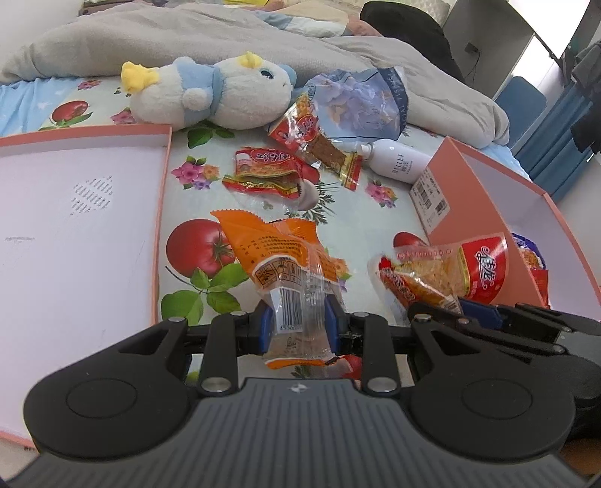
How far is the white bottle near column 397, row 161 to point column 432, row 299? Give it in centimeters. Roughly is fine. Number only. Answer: 26
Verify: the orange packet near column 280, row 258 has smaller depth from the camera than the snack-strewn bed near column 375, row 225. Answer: yes
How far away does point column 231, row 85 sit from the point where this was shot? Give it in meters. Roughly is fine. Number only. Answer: 0.31
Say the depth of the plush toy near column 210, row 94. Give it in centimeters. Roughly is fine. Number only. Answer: 30
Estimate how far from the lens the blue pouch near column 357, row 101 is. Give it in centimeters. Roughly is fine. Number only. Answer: 41
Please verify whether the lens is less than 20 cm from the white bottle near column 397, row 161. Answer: no
